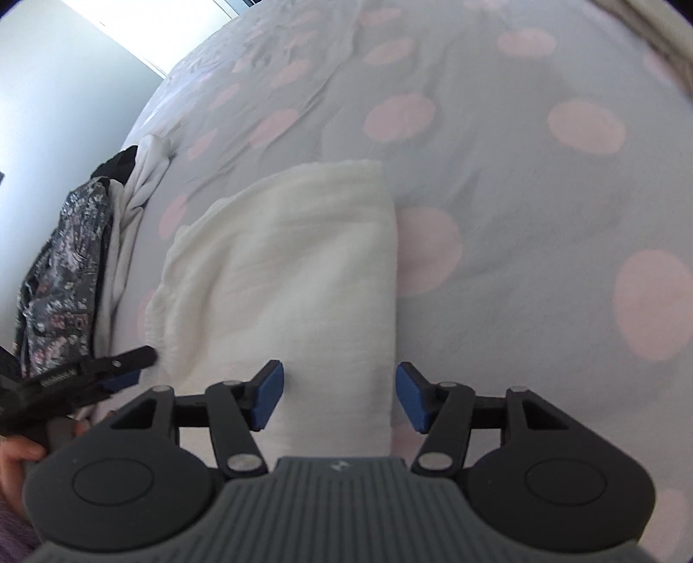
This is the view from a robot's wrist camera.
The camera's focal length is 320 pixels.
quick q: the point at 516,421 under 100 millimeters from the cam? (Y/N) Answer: Y.
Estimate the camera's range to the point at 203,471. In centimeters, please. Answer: 5.1 centimeters.
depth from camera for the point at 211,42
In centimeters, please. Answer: 95.7 centimeters.
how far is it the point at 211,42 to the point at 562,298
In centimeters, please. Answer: 144.6 centimeters.
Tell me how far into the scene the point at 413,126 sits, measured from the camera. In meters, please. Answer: 0.255 meters.
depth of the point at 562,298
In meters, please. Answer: 0.153 meters.
